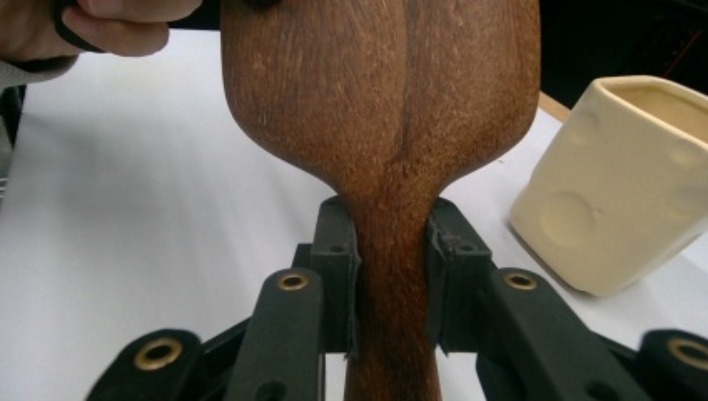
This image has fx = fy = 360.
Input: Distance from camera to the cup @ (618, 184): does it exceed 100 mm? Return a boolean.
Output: True
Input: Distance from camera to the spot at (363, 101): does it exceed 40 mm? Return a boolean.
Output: True
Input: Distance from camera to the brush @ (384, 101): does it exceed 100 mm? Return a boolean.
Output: False
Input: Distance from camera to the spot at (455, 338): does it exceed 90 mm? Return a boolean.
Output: False
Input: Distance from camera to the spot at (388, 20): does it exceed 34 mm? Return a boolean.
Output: True
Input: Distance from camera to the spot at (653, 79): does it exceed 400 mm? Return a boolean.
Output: False
